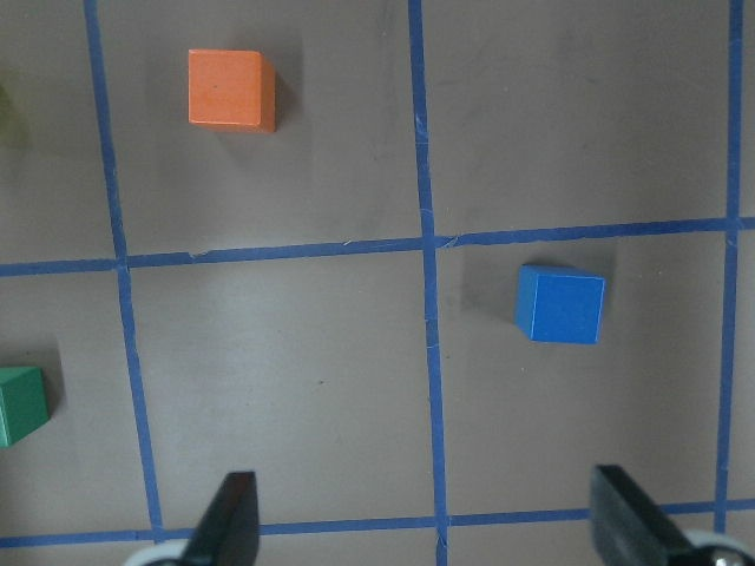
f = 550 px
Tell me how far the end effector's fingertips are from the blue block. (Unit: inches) 10.0 inches.
